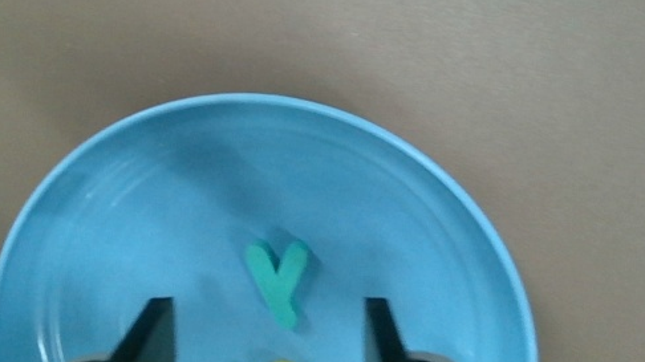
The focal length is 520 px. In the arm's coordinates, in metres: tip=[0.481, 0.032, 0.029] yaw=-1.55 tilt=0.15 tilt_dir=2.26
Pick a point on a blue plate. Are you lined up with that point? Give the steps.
Blue plate: pixel (153, 211)
Where the gripper would land: (281, 279)
Offset right in the picture ≈ -0.050 m
Offset up in the picture ≈ 0.024 m
Picture right, in the arm's axes = (cos(yaw), sin(yaw)) = (cos(-1.55), sin(-1.55)) = (0.021, -1.000)
Picture up, in the arm's axes = (-sin(yaw), cos(yaw)) = (1.000, 0.021)
Move = offset right × picture right + offset up × picture up = -0.050 × (0.021, -1.000) + 0.024 × (1.000, 0.021) = (0.023, 0.051) m
Goal = tip + move = (0.481, 0.032) + (0.023, 0.051) = (0.504, 0.083) m
Distance to move = √(0.023² + 0.051²) = 0.056 m
Lined up (within 0.02 m)? 0.056 ≥ 0.02, so no
